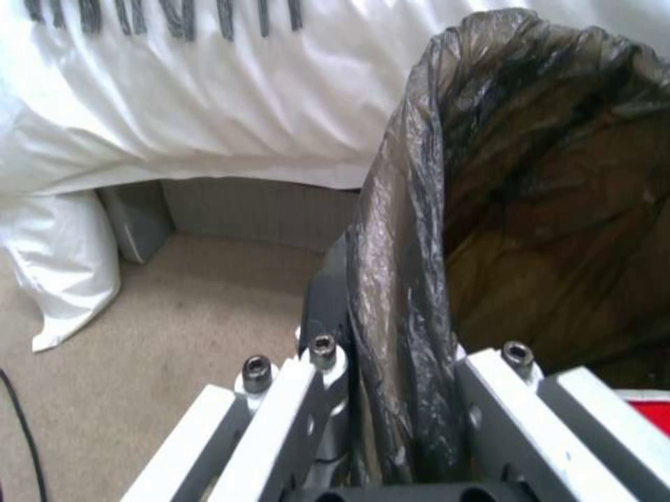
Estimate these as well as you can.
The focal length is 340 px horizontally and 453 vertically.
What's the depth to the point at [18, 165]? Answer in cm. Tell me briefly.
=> Around 56.6 centimeters.
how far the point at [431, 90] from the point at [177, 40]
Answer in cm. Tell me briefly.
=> Best guess: 46.5 centimeters.
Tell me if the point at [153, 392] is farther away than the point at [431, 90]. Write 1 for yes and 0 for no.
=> 1
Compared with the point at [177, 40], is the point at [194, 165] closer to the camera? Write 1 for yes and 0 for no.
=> 0
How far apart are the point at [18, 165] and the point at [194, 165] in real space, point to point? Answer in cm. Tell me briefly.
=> Somewhere around 29.2 centimeters.
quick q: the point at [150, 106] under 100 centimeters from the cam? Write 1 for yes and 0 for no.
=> 1
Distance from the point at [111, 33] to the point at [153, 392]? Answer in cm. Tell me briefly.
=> ~43.8 centimeters
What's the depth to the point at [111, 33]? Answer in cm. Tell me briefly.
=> 49.9 centimeters or so.
